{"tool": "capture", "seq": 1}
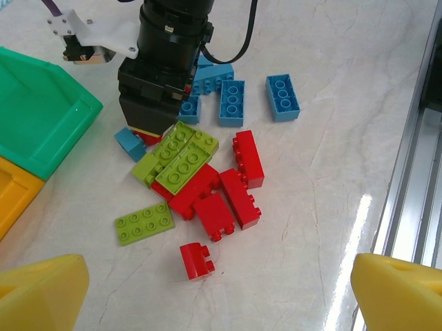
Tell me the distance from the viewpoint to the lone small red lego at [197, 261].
25.7 centimetres

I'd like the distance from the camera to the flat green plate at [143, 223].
30.9 centimetres

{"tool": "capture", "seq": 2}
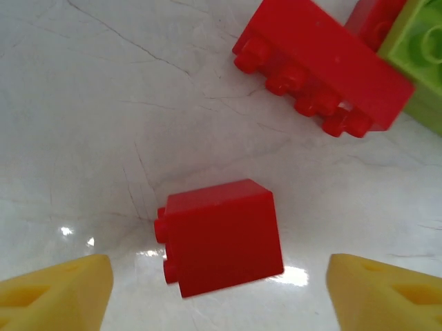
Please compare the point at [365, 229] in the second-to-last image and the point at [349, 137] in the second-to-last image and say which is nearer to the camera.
the point at [365, 229] in the second-to-last image

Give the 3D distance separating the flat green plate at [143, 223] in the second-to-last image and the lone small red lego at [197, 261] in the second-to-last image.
8.6 centimetres

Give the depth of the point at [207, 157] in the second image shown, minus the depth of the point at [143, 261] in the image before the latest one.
-17.8 centimetres

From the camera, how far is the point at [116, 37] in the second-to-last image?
24.6 centimetres

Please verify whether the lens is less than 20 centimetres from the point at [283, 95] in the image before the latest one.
no

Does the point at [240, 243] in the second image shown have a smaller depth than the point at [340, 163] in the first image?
yes

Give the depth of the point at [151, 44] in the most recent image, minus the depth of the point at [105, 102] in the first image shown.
-28.3 centimetres

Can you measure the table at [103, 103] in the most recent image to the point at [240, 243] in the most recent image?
7.9 centimetres

